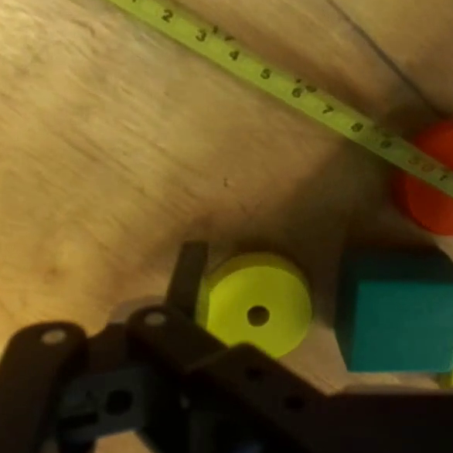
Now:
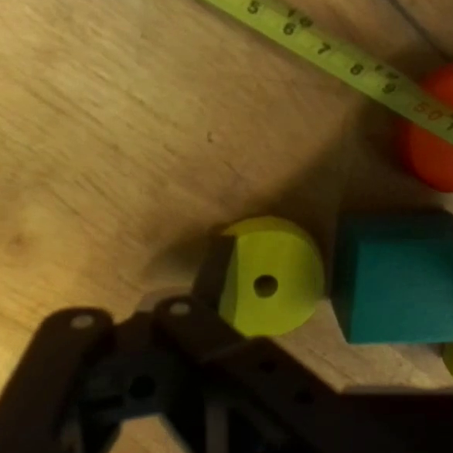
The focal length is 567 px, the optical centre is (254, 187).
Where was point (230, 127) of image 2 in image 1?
[244, 174]
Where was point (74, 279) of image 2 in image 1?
[100, 306]
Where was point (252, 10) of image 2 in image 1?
[264, 76]
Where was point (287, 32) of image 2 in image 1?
[295, 95]
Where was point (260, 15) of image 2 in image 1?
[271, 80]
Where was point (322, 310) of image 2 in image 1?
[326, 339]
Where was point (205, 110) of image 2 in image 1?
[221, 159]
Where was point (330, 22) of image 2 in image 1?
[333, 81]
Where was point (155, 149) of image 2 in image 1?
[176, 192]
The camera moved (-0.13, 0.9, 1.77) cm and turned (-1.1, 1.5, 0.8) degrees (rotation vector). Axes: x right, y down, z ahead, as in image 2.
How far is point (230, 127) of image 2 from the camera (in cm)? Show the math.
Match in image 1: (244, 174)
Lens distortion: small
Corrected for the turn = (244, 174) rotated by (1.1, -1.5, -0.8) degrees = (229, 163)
Parallax in y = 163 - 127 = 36 px
Pixels from centre = 163 - 187 = -24 px
Depth = (focal length * move down - pixels from centre * move ahead) / parallax = (567 * 0.9 - (-24) * 1.77) / 36 = (510.3 - (-42.48)) / 36 = 552.78 / 36 = 15.4 cm
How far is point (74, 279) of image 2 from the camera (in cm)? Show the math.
Match in image 1: (100, 306)
Lens distortion: small
Corrected for the turn = (100, 306) rotated by (1.1, -1.5, -0.8) degrees = (86, 298)
Parallax in y = 298 - 279 = 19 px
Pixels from centre = 298 - 187 = 111 px
Depth = (focal length * move down - pixels from centre * move ahead) / parallax = (567 * 0.9 - 111 * 1.77) / 19 = (510.3 - 196.47) / 19 = 313.83 / 19 = 16.5 cm
